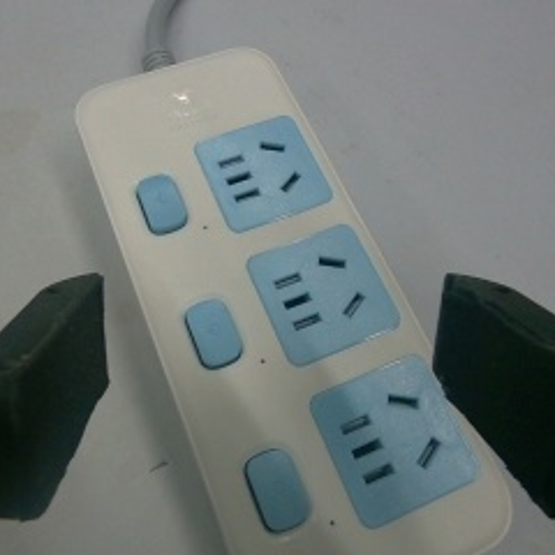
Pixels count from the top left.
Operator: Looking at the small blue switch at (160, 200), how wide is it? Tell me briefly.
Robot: About 1.1 cm.
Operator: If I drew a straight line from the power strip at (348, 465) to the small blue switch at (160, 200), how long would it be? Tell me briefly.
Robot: Around 8.8 cm.
